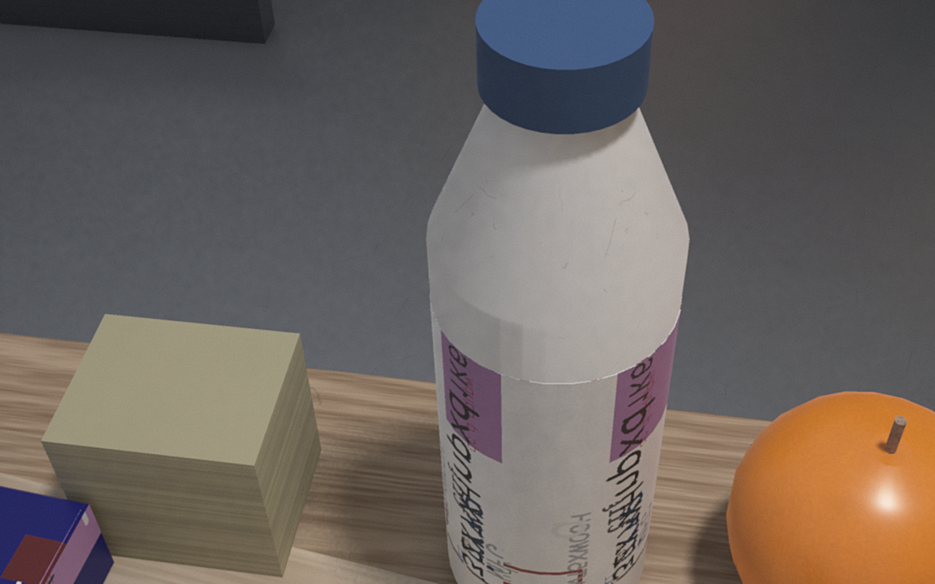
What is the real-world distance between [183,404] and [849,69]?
1671 millimetres

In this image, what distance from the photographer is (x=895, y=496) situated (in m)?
0.259

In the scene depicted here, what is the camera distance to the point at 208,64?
1.851m

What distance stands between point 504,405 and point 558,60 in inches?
2.96

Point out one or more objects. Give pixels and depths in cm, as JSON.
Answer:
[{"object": "block", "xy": [189, 442], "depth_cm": 28.4}]

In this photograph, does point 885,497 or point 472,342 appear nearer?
point 472,342

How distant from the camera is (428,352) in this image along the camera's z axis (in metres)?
1.426

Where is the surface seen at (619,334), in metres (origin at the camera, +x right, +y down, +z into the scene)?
(0.028, 0.008, 0.225)

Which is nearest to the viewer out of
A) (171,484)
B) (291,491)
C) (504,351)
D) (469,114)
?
(504,351)

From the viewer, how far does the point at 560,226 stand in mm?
213

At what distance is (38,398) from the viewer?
36.1 cm

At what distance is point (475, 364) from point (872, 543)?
9.5 centimetres

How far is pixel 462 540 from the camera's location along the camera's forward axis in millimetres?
290

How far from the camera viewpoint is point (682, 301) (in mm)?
1473

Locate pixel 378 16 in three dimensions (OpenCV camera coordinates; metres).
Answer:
(-0.143, -0.439, 1.932)

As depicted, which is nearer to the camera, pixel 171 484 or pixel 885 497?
pixel 885 497

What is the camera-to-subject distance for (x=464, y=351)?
237mm

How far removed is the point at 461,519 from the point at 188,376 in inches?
2.99
